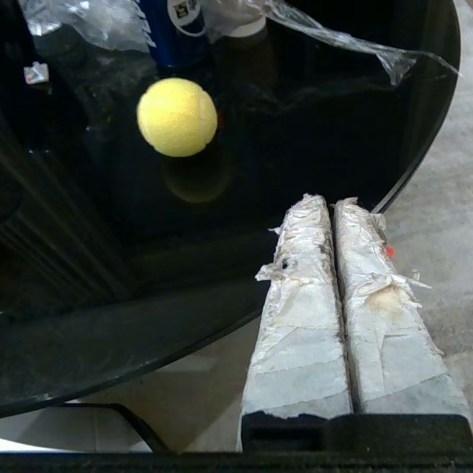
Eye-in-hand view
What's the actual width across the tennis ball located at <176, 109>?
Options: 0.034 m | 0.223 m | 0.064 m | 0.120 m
0.064 m

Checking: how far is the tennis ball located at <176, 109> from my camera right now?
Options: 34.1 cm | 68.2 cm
34.1 cm

